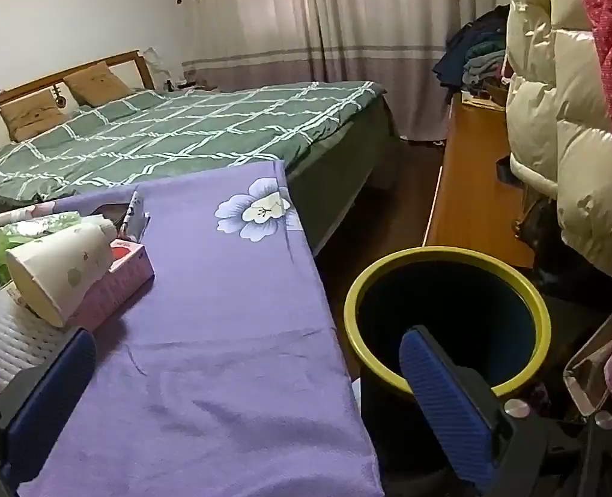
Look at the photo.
Prompt: depth of the spot at (x=199, y=379)
Response: ~10.5in

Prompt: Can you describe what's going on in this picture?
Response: A gripper is held over a surface covered with a purple cloth, with a cup and some other small items at its left side and a dark bin with a yellow rim to its right. Behind it are a bed with a green patterned cover and long curtains. Folded clothes and a puffy cream jacket can be seen on the right.

Prompt: Say which is nearer to the lens: the bin at (x=445, y=314) or the spot at (x=473, y=80).
Response: the bin at (x=445, y=314)

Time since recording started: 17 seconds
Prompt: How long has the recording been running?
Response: The recording has been running for 17 seconds.

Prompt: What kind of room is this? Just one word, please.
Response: Bedroom

Prompt: More than 30in between the camera and the spot at (x=17, y=26)? Return a boolean.
Response: true

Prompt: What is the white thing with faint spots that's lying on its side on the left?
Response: A paper cup

Prompt: Compute the depth of the spot at (x=501, y=231) in camera coordinates.
Response: ~27.7in

